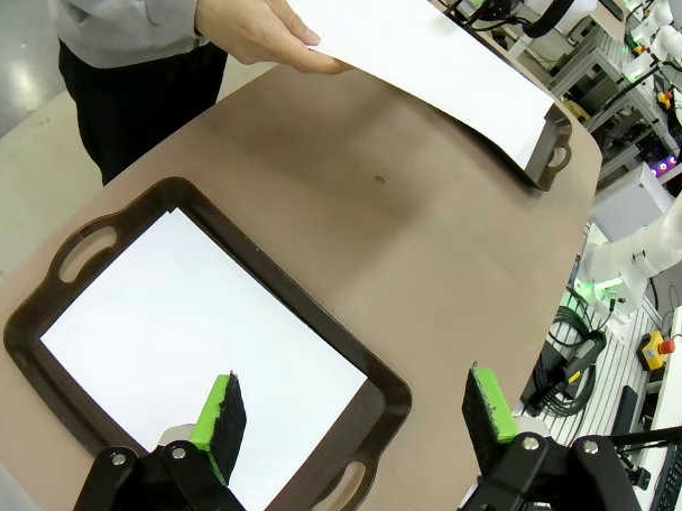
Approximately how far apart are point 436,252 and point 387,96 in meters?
0.28

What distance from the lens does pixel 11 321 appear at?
1.064ft

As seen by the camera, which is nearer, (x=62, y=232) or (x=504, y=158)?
(x=62, y=232)

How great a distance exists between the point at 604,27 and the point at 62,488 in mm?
2339

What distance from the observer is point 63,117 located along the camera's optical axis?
54.30 inches

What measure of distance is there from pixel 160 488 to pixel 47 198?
162.2cm

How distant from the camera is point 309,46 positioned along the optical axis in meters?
0.31

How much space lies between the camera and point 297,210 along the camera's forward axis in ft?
1.65

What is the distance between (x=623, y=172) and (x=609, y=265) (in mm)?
1816

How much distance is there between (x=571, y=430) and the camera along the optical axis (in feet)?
2.28

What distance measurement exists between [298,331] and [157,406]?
0.575 feet

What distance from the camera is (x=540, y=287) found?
1.972 ft

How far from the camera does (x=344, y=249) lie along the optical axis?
0.51m

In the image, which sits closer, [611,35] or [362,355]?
[362,355]

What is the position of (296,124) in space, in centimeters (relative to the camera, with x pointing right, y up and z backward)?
(-6.3, 18.4, -55.0)

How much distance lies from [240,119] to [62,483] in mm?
504

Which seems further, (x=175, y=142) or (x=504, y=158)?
(x=504, y=158)

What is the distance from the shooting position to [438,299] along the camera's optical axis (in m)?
0.53

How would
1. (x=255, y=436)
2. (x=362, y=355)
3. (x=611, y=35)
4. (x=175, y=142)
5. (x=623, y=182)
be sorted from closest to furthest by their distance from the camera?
(x=255, y=436) < (x=362, y=355) < (x=175, y=142) < (x=611, y=35) < (x=623, y=182)

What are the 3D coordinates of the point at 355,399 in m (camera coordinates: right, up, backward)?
(0.016, -0.163, -0.438)

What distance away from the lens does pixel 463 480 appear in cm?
44.7

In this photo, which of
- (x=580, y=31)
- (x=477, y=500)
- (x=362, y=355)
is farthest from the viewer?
(x=580, y=31)

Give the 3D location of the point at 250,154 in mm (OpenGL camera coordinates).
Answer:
(-118, 133, -509)
